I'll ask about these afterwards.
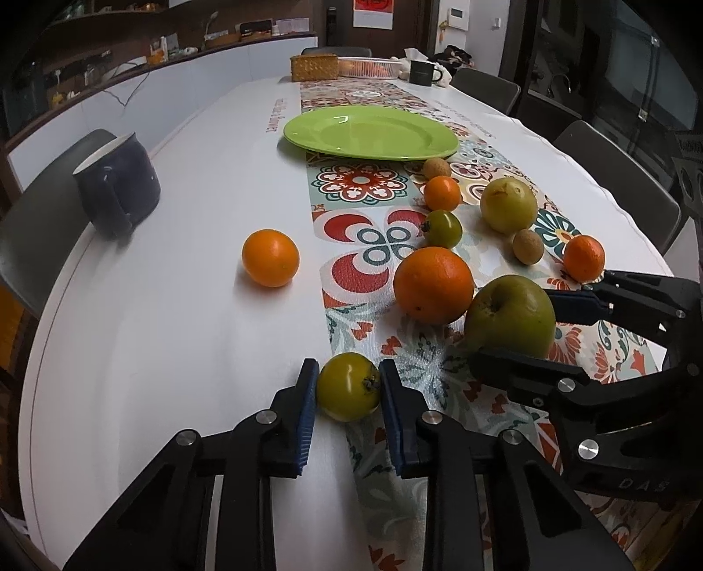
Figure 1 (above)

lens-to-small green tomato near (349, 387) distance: 10 cm.
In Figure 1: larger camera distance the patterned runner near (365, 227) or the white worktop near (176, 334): The patterned runner.
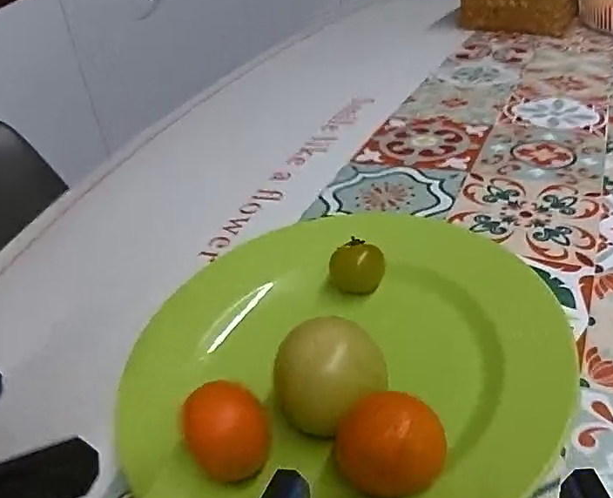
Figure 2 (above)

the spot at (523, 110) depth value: 47 cm.
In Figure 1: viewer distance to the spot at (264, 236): 14 cm.
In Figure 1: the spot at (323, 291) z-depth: 16 cm.
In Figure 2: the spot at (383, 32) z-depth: 77 cm.
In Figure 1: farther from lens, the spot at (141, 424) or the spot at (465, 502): The spot at (141, 424).
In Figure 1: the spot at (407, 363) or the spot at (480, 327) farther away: The spot at (407, 363).
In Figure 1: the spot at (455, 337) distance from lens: 14 cm.
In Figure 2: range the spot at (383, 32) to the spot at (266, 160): 42 cm.
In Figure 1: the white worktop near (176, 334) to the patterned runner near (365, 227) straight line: 15 cm.
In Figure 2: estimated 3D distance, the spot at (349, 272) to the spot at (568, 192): 18 cm.
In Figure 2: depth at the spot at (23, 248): 46 cm.
